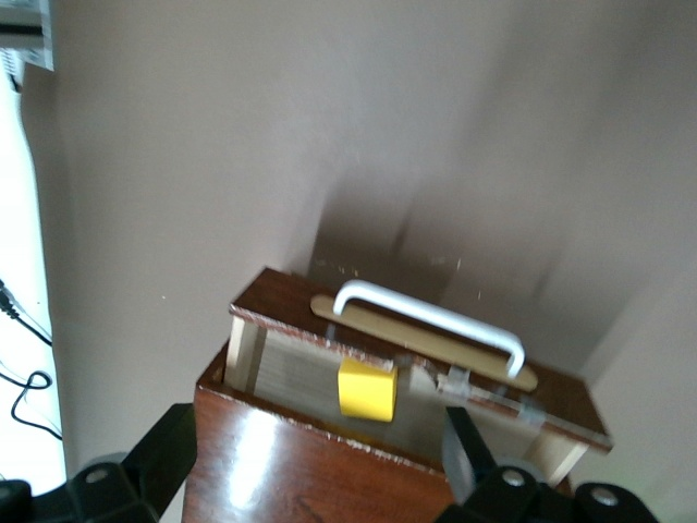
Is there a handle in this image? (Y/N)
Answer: Y.
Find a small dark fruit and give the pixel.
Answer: Not in the image.
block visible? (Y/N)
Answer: Y.
